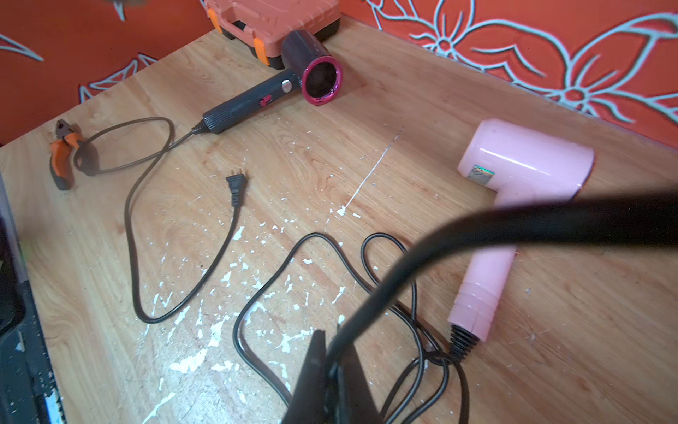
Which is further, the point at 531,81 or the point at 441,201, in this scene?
the point at 531,81

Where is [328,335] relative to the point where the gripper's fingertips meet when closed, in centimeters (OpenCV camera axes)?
(-0.4, 7.7, 15.7)

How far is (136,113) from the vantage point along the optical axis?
456 millimetres

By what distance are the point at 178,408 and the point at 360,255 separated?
0.768 feet

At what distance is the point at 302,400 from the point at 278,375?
0.215m

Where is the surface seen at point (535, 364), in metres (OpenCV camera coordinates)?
(0.195, 0.140, 0.226)

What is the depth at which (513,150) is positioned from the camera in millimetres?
265

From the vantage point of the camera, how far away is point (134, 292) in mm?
290

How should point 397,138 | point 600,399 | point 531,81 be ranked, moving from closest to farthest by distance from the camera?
point 600,399 < point 397,138 < point 531,81

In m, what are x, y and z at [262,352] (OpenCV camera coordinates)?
(-0.073, 0.143, 0.250)

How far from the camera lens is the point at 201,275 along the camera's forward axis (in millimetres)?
295

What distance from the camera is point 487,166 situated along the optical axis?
279mm

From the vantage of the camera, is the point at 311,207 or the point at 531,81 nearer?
the point at 311,207

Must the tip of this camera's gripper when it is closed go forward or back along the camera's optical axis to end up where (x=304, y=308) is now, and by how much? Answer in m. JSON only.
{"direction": "forward", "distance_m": 0.172}

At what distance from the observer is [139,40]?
539 millimetres

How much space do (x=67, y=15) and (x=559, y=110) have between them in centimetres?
88.2

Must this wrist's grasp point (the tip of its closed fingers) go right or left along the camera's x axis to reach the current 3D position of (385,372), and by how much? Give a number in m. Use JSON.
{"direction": "right", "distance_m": 0.053}

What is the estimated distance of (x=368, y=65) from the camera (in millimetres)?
467

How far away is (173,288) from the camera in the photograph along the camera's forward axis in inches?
11.43

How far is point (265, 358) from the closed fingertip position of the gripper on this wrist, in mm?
193

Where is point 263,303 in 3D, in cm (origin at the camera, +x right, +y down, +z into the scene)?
(-7.9, 10.4, 27.3)

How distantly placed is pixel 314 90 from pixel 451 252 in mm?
402

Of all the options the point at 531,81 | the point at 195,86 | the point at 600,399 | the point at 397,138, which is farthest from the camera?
the point at 195,86

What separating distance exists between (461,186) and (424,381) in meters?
0.224

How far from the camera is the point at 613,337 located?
23.0 cm

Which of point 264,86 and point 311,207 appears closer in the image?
point 311,207

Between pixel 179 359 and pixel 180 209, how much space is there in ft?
0.603
